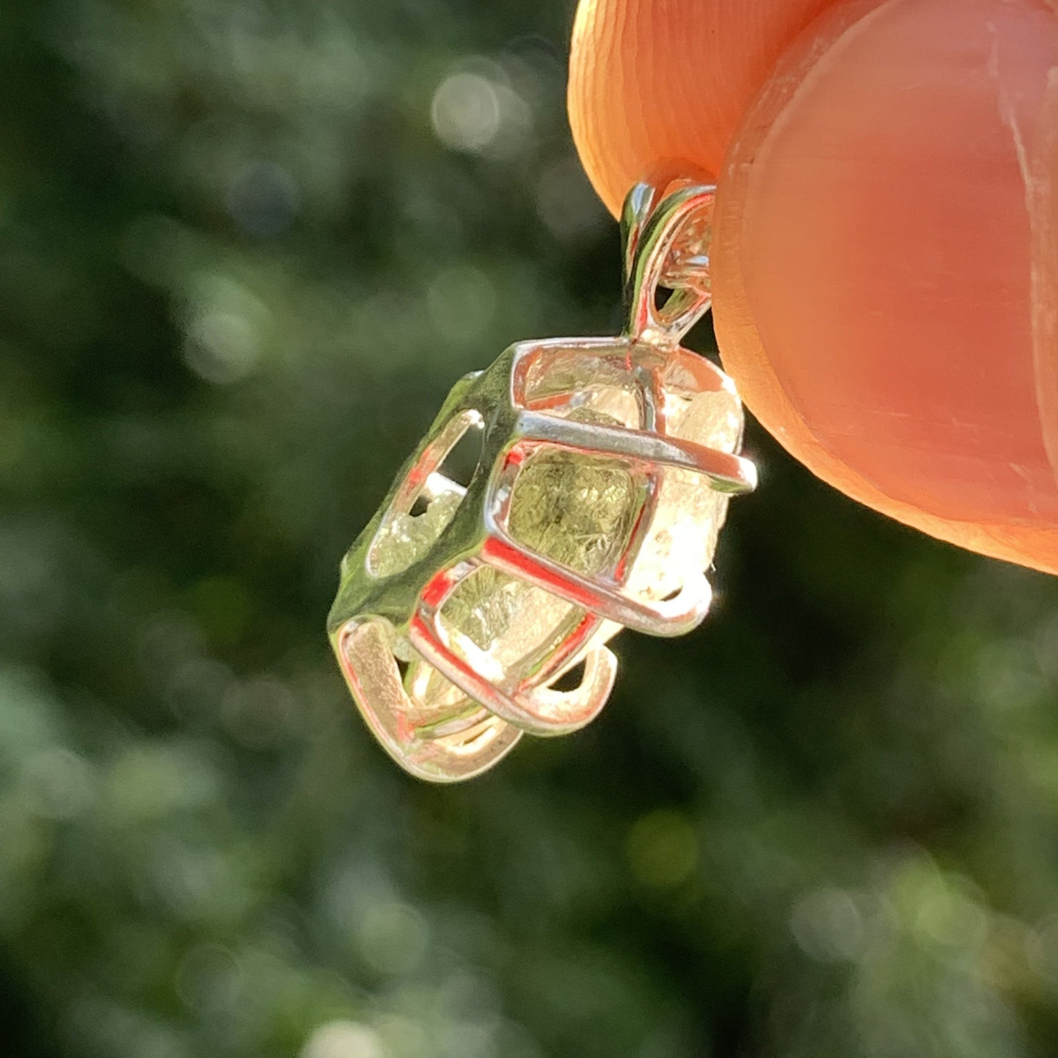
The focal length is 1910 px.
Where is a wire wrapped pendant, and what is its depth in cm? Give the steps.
Pixel: (548, 523)
Endpoints: (396, 760), (713, 188)
Size in pixels = √((713 − 396)² + (760 − 188)²) = 654 px
Physical size ≈ 1.8 cm
Depth = focal length × physical size / size in pixels = 1910 × 1.8 / 654 = 5.3 cm
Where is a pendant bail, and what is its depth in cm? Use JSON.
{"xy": [665, 259], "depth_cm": 5.4}
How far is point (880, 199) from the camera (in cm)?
4.7
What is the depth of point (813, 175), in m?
0.048
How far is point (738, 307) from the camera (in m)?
0.049
